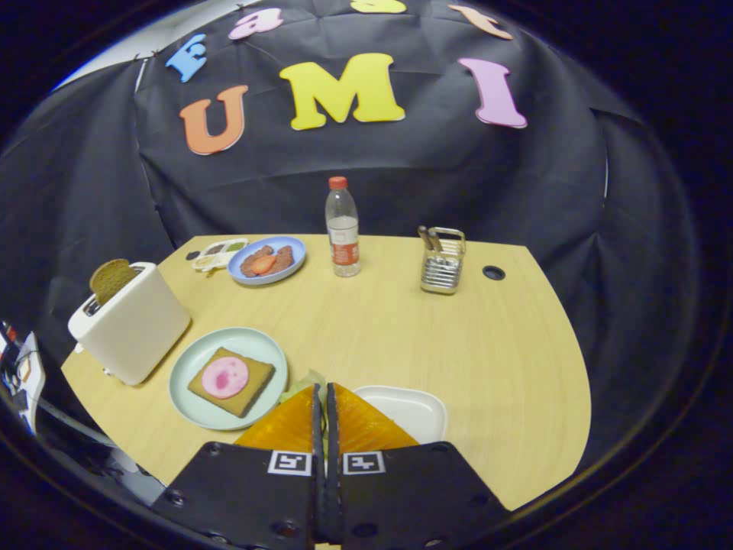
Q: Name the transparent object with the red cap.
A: A plastic bottle
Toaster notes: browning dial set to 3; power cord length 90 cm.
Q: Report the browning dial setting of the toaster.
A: 3
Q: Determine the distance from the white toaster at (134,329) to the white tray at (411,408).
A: About 0.450 m.
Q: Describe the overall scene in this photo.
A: A gripper with orange fingers reaches over a light wooden table set with food, plates, a toaster, a bottle and a metal holder. Behind the table hangs a dark cloth decorated with large colourful letters.
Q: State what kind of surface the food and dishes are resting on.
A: They are resting on a light wooden tabletop.
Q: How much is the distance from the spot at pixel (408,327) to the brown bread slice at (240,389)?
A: About 0.281 m.
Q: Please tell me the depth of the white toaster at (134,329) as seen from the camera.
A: About 0.257 m.
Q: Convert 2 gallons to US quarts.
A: 8 quarts
